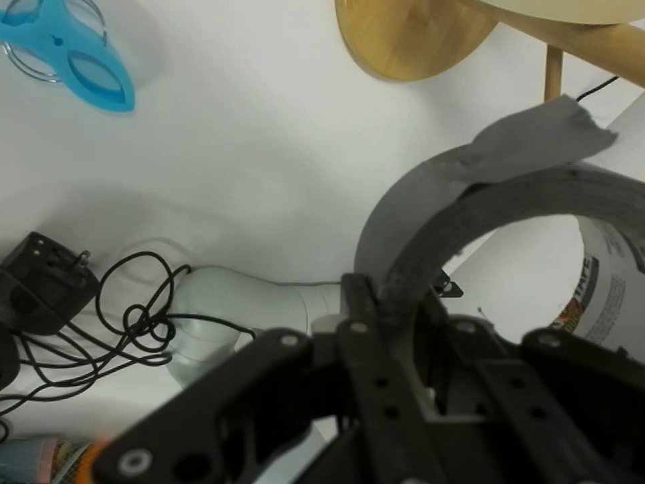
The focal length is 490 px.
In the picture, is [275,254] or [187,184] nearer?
[187,184]

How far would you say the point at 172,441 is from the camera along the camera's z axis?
8.6 centimetres

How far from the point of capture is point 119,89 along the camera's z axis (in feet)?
1.044

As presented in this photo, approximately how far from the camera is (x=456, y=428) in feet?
0.313

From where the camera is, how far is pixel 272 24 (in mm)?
346

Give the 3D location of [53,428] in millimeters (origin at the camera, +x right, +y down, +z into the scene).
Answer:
(-282, 196, 500)

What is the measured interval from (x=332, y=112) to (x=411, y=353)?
307 millimetres

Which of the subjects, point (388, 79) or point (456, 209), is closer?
point (456, 209)

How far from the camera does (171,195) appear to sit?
397 millimetres

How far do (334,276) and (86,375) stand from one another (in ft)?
0.905

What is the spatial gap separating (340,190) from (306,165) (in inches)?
2.20

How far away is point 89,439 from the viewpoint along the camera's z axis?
1.766 feet

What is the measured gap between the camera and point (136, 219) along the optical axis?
15.54 inches

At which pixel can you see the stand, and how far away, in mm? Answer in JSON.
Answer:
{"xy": [611, 51], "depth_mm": 259}

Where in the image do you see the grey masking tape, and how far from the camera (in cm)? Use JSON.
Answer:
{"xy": [571, 194], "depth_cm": 13.3}

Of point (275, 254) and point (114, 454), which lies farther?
point (275, 254)

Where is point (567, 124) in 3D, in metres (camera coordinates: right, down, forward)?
(0.066, -0.032, 0.138)

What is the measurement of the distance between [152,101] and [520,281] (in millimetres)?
550

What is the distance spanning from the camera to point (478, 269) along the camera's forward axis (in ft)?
2.332
